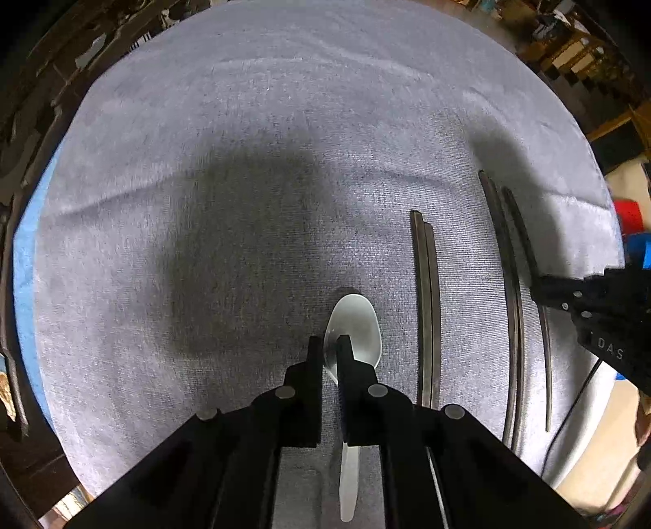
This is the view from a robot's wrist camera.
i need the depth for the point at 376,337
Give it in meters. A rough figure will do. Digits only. 0.15
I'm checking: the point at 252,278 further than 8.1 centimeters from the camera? yes
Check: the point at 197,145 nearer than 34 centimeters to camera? yes
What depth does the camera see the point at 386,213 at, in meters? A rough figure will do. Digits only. 0.16
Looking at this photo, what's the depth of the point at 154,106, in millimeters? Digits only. 150
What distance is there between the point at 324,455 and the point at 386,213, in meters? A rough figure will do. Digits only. 0.17
